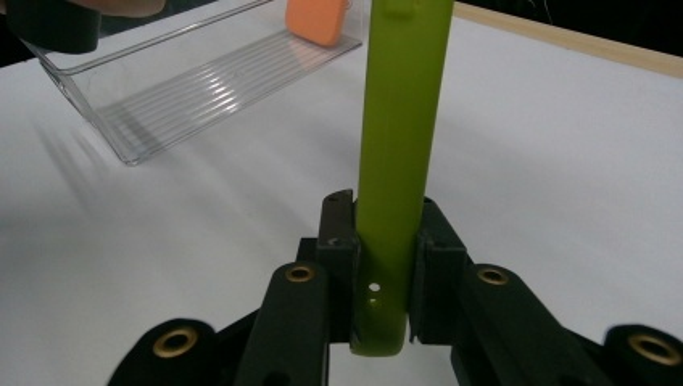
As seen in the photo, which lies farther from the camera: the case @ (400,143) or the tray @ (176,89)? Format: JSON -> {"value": "tray"}
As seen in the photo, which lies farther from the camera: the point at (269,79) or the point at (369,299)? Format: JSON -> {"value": "point at (269,79)"}
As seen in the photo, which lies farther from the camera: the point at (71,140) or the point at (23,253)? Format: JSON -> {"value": "point at (71,140)"}
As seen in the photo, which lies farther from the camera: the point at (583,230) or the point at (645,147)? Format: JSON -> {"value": "point at (645,147)"}
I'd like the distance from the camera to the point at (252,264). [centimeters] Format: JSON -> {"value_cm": 18.9}
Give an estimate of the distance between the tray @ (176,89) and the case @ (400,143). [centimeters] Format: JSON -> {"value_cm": 30.7}
